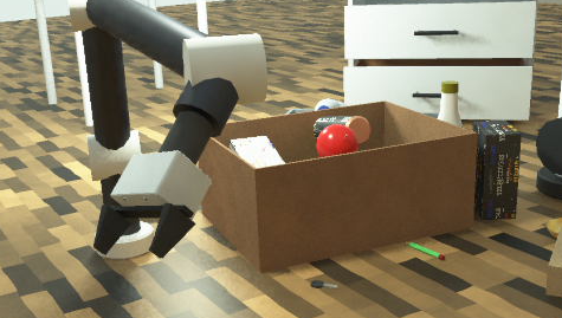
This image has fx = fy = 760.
<question>Depth to point (x=258, y=125), please. I need it in meters.</question>
<answer>1.45</answer>
<question>Depth to point (x=227, y=169), please. I need it in meters.</question>
<answer>1.26</answer>
<question>Depth to point (x=341, y=251), please. I need it in meters.</question>
<answer>1.24</answer>
